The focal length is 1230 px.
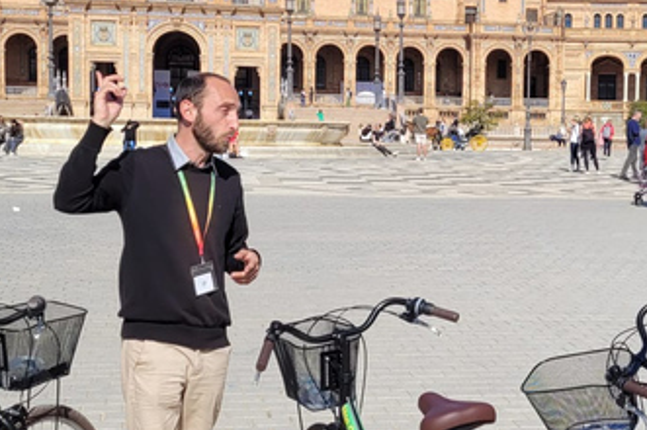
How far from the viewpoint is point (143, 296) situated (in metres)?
4.32

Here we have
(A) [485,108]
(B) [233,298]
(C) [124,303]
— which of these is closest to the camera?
(C) [124,303]

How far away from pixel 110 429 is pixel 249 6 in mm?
64954

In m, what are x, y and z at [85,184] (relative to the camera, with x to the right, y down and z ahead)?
(-0.83, -0.10, 4.31)

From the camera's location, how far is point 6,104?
235ft

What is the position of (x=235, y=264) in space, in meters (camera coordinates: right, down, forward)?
(-0.32, 0.19, 4.55)

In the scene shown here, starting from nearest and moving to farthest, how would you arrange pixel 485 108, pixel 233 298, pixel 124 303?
pixel 124 303 → pixel 233 298 → pixel 485 108

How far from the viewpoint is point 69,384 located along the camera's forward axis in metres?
8.35

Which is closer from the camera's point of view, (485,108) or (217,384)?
(217,384)

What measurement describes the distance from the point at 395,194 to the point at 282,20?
50.1m

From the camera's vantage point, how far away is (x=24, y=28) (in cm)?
7903

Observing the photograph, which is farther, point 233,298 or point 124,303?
point 233,298

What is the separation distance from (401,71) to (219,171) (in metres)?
76.7

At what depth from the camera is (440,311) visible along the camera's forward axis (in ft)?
13.8

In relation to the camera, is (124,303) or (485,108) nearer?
(124,303)

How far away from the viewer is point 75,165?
427 cm

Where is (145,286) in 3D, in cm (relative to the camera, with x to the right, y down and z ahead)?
(-62, 25, 432)

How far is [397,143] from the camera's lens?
5846 centimetres

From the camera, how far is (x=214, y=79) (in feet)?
14.4

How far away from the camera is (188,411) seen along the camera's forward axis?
443 cm

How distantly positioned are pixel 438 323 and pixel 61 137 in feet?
127

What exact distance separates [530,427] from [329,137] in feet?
139

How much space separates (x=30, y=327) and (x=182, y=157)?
81 centimetres
